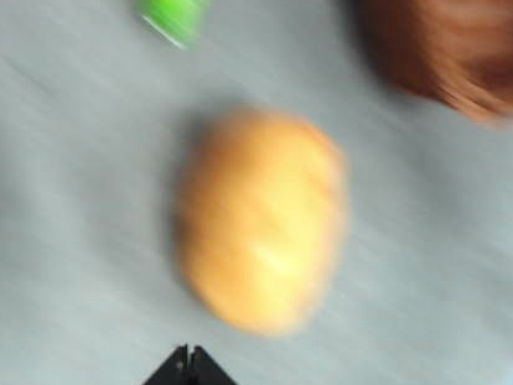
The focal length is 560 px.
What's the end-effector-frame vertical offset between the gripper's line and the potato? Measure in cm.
1.4 cm up.
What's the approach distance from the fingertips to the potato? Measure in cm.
About 9.1 cm.
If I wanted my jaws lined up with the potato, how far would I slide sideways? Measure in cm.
2.7 cm right.
